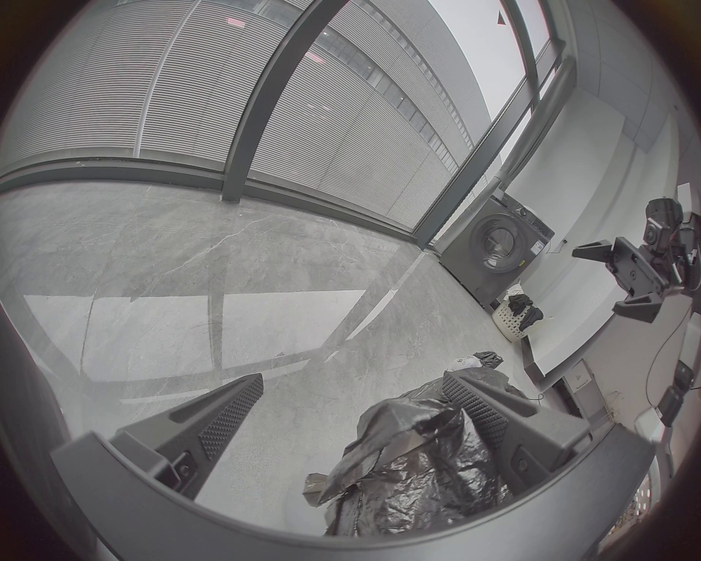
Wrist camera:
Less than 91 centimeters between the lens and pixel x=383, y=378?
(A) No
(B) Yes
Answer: B
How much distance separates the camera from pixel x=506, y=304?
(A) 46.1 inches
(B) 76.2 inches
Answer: A
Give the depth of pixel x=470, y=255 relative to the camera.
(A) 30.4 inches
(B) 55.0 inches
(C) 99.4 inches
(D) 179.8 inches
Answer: B
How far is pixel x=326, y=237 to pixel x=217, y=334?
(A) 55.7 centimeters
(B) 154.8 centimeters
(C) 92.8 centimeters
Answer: A
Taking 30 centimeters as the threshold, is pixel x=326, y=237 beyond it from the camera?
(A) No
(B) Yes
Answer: B
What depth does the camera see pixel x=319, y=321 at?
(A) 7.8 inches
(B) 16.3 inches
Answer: B
